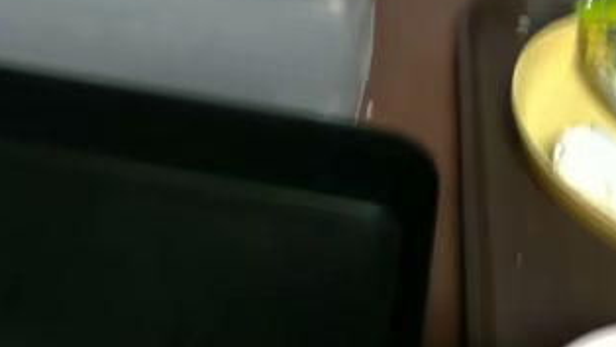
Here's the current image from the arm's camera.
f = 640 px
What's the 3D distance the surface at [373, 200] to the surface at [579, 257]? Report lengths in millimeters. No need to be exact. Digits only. 93
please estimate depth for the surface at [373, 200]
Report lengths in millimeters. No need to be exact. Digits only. 280
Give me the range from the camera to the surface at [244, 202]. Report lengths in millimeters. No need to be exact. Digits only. 284
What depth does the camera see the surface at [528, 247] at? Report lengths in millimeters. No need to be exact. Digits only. 267
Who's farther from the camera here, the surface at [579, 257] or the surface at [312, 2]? surface at [312, 2]
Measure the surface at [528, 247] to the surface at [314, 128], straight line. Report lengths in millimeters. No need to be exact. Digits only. 105
